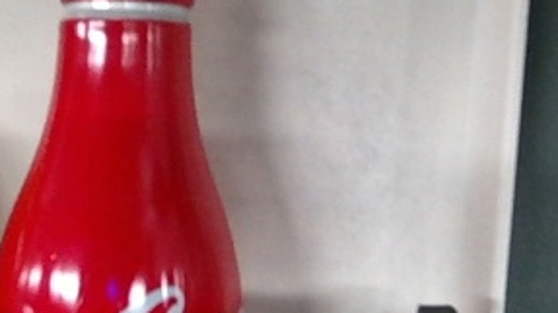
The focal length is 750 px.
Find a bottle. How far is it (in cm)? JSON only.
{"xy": [117, 275], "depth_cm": 13.3}
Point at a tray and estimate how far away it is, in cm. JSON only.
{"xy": [418, 43], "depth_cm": 18.4}
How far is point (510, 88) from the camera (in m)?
0.176
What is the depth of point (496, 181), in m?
0.178
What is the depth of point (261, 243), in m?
0.186
